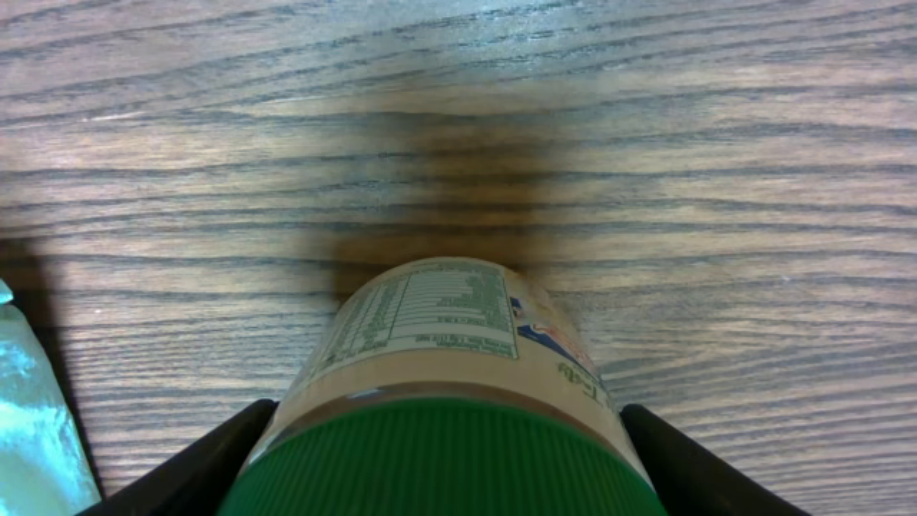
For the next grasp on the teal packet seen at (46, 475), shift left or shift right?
Going by the photo, left.

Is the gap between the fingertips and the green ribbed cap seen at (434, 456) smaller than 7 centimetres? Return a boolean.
True

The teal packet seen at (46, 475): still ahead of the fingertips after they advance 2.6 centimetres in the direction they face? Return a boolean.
False

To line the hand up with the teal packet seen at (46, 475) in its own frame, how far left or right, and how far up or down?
Move 10.8 centimetres to the left and 3.3 centimetres down.

